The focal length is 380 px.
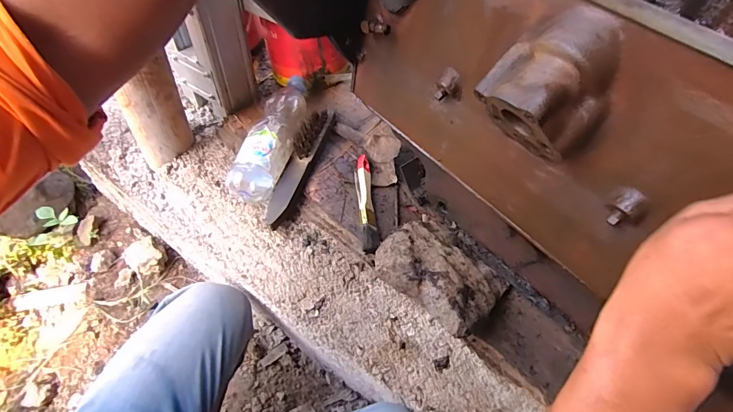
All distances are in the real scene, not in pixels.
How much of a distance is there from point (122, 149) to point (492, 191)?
0.58 m

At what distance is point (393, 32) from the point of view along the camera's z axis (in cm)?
41.7

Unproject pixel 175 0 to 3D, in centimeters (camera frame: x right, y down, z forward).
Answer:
(-10.8, -11.7, 21.8)

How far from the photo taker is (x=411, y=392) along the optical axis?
526mm

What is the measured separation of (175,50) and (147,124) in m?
0.14

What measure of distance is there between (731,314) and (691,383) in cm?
4.6

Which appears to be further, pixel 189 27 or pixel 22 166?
pixel 189 27

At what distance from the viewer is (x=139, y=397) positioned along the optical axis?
500mm

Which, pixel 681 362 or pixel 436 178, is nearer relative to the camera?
pixel 681 362

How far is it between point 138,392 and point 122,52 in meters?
0.46

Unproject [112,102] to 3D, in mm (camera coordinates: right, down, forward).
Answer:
(-445, -182, 671)

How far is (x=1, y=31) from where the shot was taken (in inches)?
7.26

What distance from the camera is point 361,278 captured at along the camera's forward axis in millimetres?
535

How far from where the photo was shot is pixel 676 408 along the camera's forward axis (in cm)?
21.3

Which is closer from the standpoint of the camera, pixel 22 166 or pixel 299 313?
pixel 22 166

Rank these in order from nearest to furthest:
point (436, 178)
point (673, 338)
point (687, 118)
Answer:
1. point (673, 338)
2. point (687, 118)
3. point (436, 178)

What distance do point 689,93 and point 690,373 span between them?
17.0cm

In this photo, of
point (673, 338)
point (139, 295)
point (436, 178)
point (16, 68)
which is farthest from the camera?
point (139, 295)

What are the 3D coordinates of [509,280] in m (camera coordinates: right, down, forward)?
(0.187, 0.098, 0.501)

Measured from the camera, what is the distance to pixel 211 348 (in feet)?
1.86

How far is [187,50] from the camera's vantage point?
61.3cm

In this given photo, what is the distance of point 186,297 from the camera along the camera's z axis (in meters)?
0.61

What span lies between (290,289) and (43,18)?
42.7 centimetres
